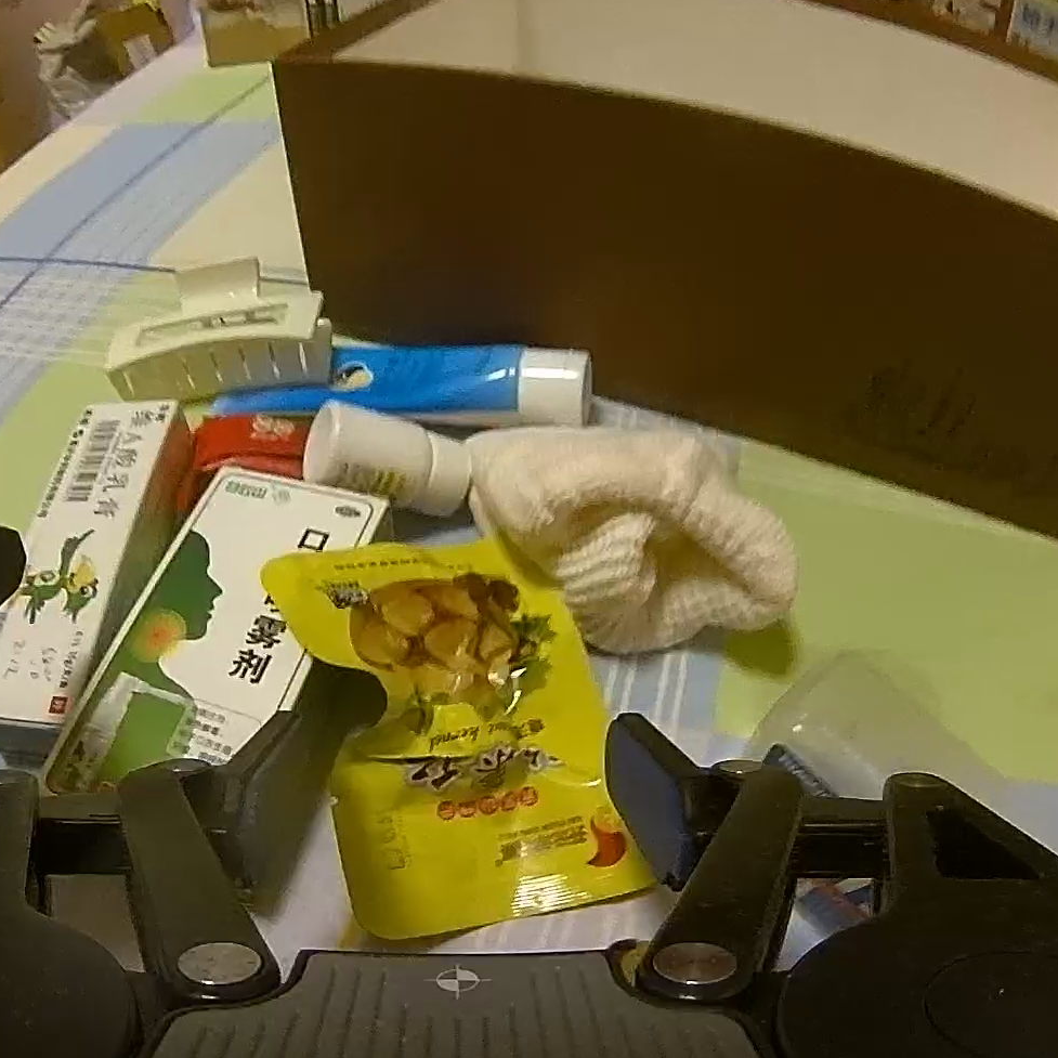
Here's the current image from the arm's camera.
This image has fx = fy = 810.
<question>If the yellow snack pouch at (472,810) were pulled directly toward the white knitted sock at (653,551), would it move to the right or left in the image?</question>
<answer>Right</answer>
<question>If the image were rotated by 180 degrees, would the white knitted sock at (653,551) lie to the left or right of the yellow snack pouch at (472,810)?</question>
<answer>Left</answer>
